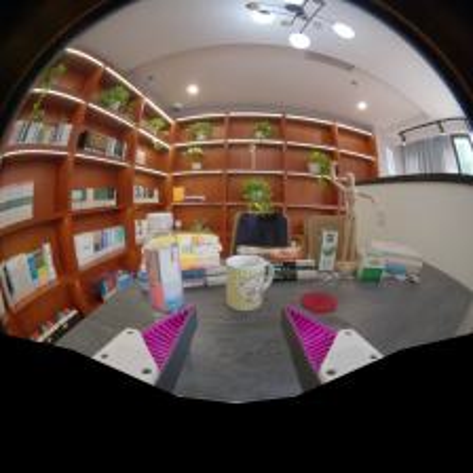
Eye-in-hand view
If a fog effect that thickens with distance were added to this image, which of the pale yellow-white mug or the lamp would stay more clearly visible? Format: JSON
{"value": "the pale yellow-white mug"}

Cutting a taut straight cable from the camera to each object, which object, the pale yellow-white mug or the lamp, gets the longer cable? Format: JSON
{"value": "the lamp"}

If the photo were rotated 90 degrees clockwise, which would be further left: the lamp or the pale yellow-white mug? Format: JSON
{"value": "the pale yellow-white mug"}

Pulling a string tight with the pale yellow-white mug as the anchor and the lamp as the far end, which way does it stretch in the image, left or right? Format: JSON
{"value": "right"}

To list the pale yellow-white mug after the lamp when naming things across the image from one edge to the other, which edge, left or right, do you begin at? Format: JSON
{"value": "right"}

With 12 o'clock as straight ahead, which is closer to the direction of the box at (x=328, y=250) for a viewer at the camera looking where it looks: 3 o'clock or 9 o'clock? Format: JSON
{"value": "3 o'clock"}

